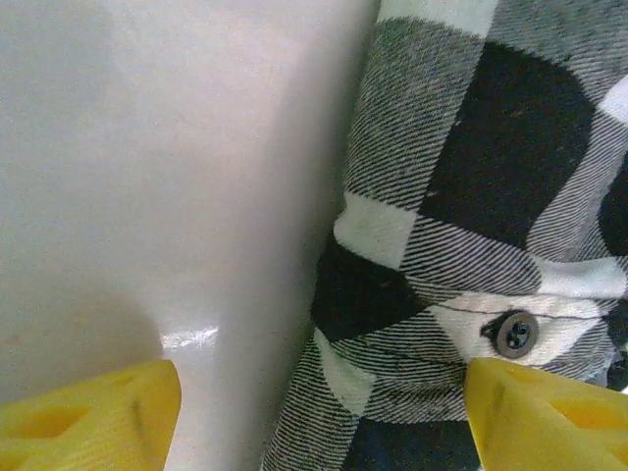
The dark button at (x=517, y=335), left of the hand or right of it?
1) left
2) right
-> 2) right
